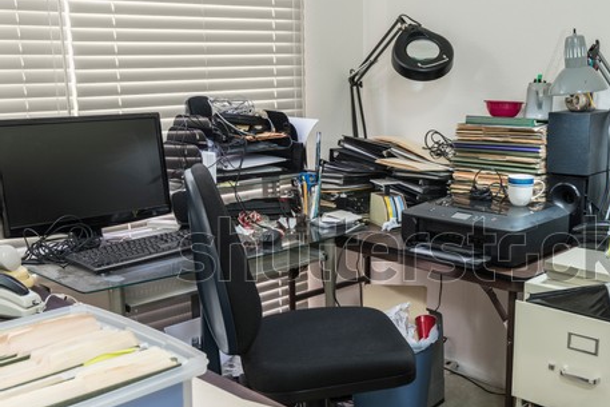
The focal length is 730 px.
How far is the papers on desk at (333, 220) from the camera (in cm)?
260.6
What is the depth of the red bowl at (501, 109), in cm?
266.2
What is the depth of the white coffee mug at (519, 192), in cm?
237.7
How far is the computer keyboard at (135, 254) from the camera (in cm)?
210.2
